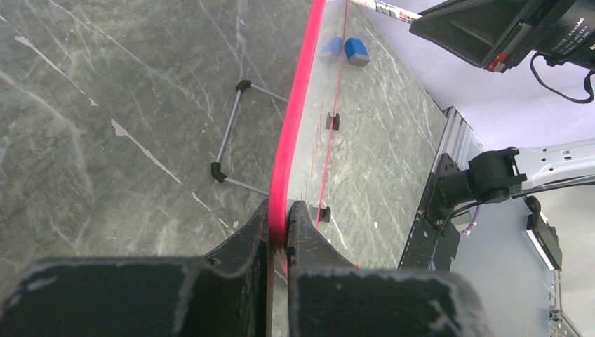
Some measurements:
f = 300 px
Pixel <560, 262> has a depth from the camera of 833 mm.
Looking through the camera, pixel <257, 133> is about 411 mm away.
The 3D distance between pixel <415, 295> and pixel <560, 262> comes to 1105 mm.
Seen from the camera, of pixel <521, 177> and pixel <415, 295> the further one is pixel <521, 177>.
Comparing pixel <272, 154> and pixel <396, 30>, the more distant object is pixel <396, 30>.
